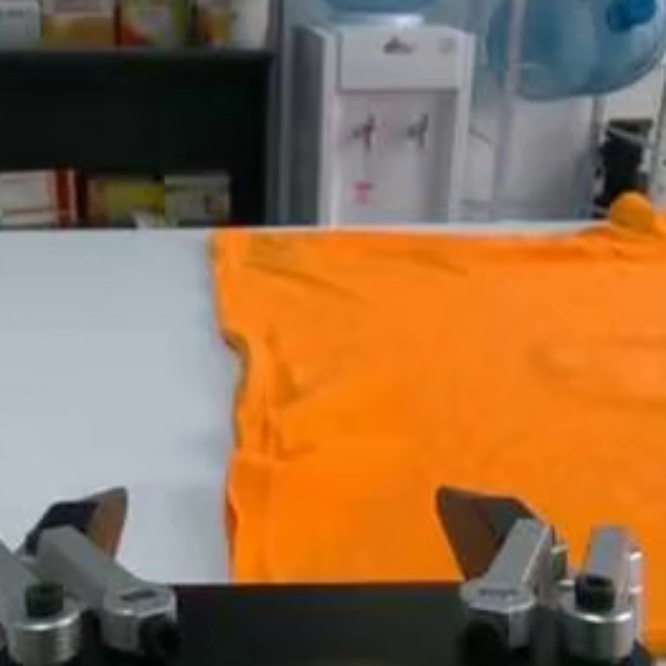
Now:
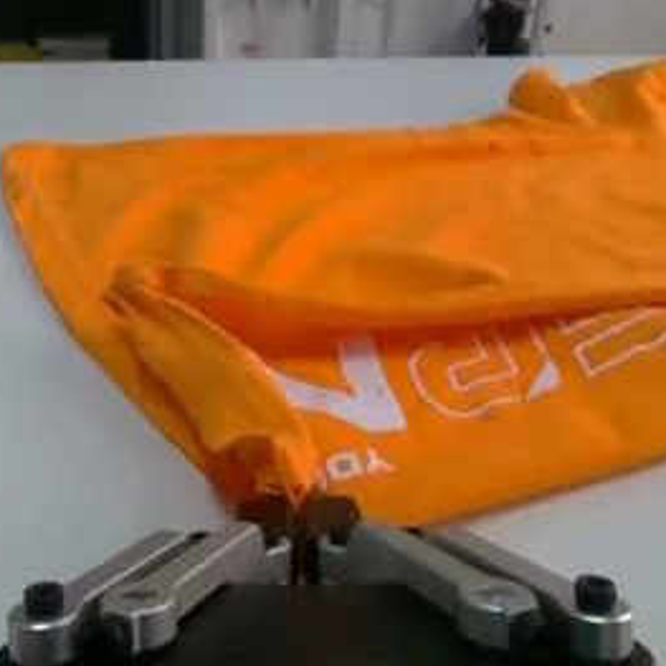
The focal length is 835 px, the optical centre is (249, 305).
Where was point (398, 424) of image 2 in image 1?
hidden
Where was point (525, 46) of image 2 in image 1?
[644, 181]
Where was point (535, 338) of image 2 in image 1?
moved
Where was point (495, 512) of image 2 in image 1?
out of view
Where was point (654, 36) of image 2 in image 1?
out of view
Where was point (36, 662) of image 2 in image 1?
on the gripper
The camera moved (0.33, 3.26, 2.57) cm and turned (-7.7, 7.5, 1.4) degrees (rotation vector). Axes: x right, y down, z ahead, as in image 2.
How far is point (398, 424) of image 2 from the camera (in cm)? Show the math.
In image 1: hidden, so can't triangulate
Depth by eye: about 25.9 cm
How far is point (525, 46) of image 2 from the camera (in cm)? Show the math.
In image 1: (644, 181)
Lens distortion: small
Without the rotation = (644, 181) rotated by (7.7, -7.5, -1.4) degrees = (522, 64)
Parallax in y = 64 - 46 = 18 px
Pixels from centre = 64 - 305 = -241 px
Depth = (focal length * move down - pixels from centre * move ahead) / parallax = (835 * 3.26 - (-241) * 2.57) / 18 = (2722.1 - (-619.37)) / 18 = 3341.47 / 18 = 185.6 cm
